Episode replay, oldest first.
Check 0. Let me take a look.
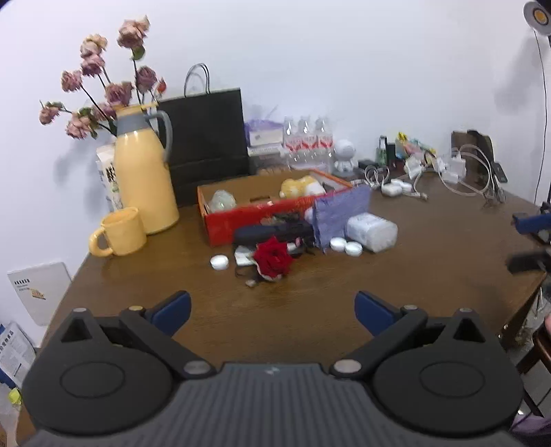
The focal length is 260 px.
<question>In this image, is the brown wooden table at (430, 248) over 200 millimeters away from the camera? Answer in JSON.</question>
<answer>{"estimate": true}</answer>
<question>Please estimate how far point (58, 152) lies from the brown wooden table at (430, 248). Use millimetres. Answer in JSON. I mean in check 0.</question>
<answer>{"estimate_mm": 1124}</answer>
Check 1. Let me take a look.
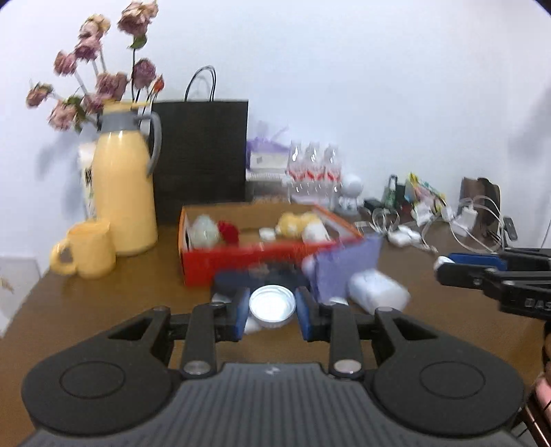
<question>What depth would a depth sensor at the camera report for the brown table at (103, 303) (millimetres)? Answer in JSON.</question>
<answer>{"estimate_mm": 331}</answer>
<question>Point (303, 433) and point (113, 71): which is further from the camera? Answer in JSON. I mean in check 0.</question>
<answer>{"estimate": "point (113, 71)"}</answer>
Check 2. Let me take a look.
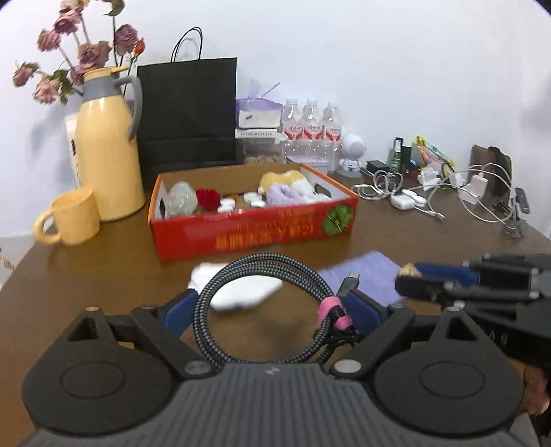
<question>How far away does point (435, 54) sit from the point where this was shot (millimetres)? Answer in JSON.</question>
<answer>{"estimate_mm": 655}</answer>
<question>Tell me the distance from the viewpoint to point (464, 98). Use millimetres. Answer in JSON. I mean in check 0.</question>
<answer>{"estimate_mm": 962}</answer>
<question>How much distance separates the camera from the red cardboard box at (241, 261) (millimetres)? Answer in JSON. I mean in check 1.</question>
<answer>{"estimate_mm": 391}</answer>
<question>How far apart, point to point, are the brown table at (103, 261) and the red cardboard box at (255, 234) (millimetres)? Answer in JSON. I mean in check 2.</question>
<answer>{"estimate_mm": 248}</answer>
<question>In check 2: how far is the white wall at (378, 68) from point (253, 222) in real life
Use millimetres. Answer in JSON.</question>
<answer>{"estimate_mm": 702}</answer>
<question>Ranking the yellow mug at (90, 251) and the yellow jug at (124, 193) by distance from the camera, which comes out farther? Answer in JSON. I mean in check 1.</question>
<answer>{"estimate": "yellow jug"}</answer>
